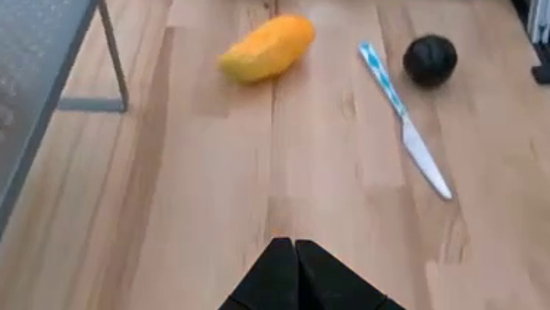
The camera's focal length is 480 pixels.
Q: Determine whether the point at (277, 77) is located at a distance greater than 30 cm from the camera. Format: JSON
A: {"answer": true}
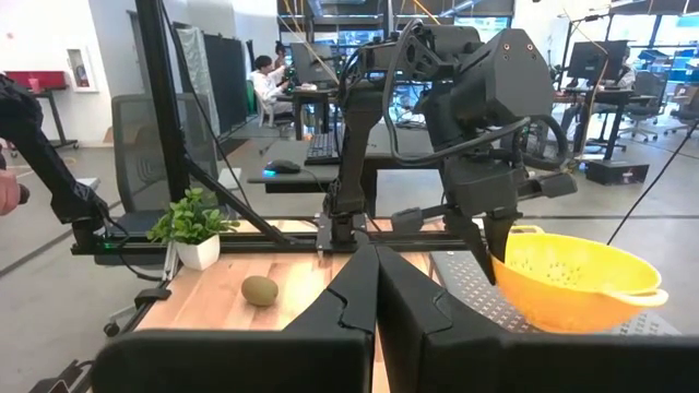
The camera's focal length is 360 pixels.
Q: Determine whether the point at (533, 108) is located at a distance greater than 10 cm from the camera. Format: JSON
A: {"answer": true}
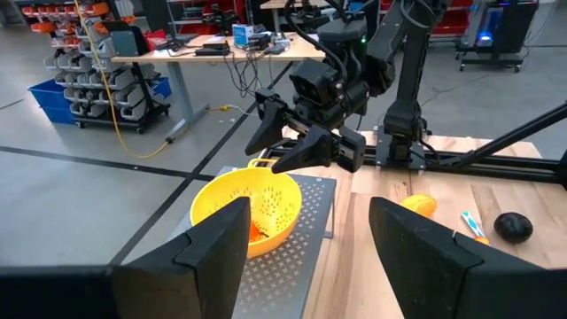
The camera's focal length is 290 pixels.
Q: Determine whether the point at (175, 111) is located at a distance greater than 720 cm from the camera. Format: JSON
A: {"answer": false}
